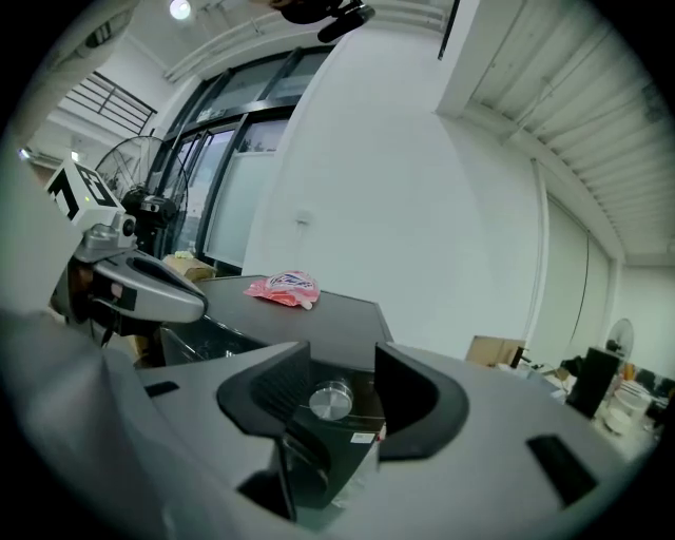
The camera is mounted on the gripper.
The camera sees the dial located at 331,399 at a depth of 19.5 cm.
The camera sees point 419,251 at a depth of 96.0 cm.
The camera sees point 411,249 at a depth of 96.5 cm.
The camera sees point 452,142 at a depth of 91.4 cm.
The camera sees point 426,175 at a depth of 94.6 cm.
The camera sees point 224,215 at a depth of 151.8 cm.
